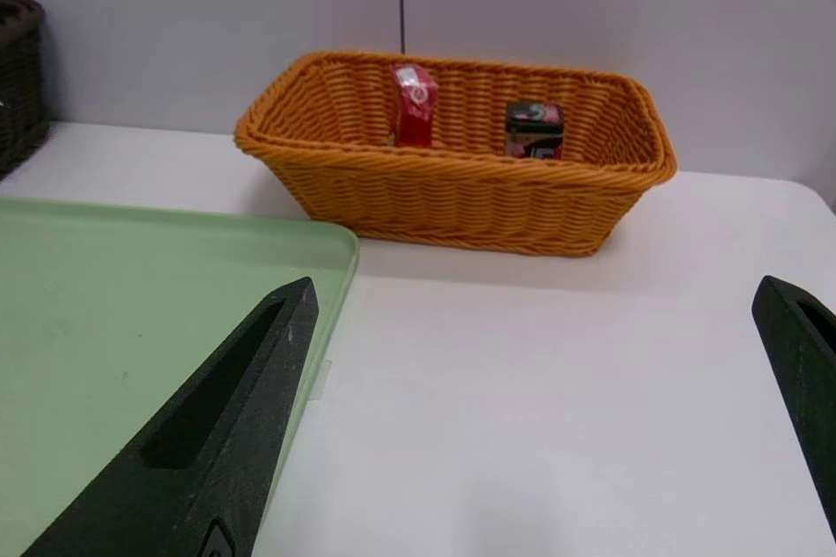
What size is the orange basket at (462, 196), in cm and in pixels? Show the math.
True size ≈ 28.1 cm
Opposite edges: (235, 133), (673, 173)
Apparent size = √((673 - 235)² + (173 - 133)²) = 440 px
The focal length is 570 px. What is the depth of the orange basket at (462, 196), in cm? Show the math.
Distance = focal length × true size / apparent size = 570 × 28.1 / 440 = 36.4 cm
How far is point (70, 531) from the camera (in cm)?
6.7
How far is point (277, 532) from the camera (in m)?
0.257
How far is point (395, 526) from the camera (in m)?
0.264
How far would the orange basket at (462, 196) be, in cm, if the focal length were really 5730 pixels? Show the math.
Distance = focal length × true size / apparent size = 5730 × 28.1 / 440 = 365.9 cm
